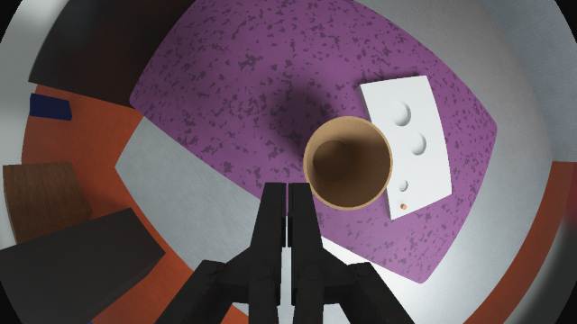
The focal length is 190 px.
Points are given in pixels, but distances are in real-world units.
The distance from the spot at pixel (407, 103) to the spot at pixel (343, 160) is 11.8 centimeters.
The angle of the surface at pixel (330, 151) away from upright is 90°.
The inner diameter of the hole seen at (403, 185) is 1.6 centimeters.
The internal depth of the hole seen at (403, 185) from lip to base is 0.6 centimeters.
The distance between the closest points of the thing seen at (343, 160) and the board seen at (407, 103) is 2.9 centimeters.
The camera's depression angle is 87°.
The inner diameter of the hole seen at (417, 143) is 3.2 centimeters.
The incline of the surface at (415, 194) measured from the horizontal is 0°.
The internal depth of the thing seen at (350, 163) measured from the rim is 7.8 centimeters.
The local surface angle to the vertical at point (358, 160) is 9°.
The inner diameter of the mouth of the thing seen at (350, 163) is 7.4 centimeters.
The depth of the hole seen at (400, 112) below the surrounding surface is 0.9 centimeters.
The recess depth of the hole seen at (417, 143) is 0.8 centimeters.
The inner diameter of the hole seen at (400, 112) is 3.6 centimeters.
